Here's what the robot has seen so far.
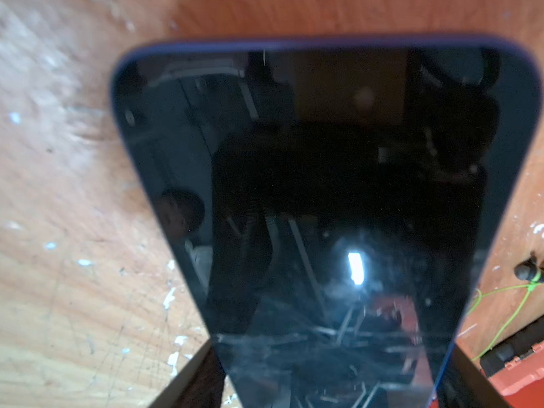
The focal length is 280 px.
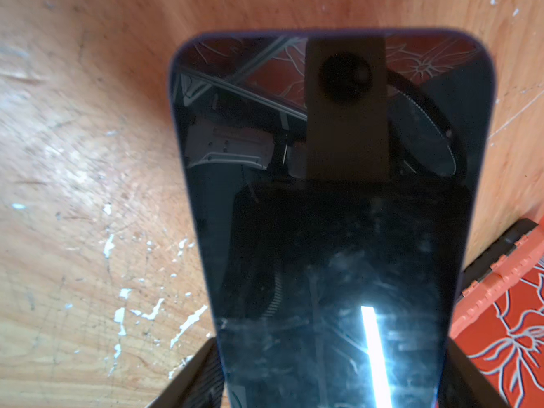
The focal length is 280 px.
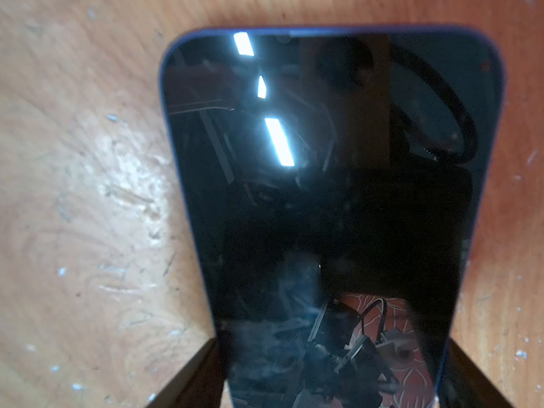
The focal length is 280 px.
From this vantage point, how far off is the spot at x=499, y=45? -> ~6.2 centimeters
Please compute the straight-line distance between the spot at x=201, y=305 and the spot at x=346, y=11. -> ~8.7 centimeters
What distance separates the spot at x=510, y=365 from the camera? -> ~11.7 centimeters
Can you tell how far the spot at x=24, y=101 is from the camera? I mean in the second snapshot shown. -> ~9.1 centimeters
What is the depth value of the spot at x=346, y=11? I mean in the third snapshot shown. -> ~6.0 centimeters
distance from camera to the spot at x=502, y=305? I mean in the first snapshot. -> ~26.5 centimeters
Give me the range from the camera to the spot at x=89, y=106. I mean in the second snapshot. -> ~9.6 centimeters
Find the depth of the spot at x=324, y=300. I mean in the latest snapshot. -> ~7.6 centimeters
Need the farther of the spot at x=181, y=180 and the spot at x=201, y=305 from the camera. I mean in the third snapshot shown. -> the spot at x=201, y=305
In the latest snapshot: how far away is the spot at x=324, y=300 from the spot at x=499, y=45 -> ~7.9 centimeters
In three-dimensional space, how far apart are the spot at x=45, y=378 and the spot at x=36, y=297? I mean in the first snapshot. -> ~5.0 centimeters
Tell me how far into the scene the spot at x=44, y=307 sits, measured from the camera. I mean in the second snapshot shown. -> ~13.9 centimeters
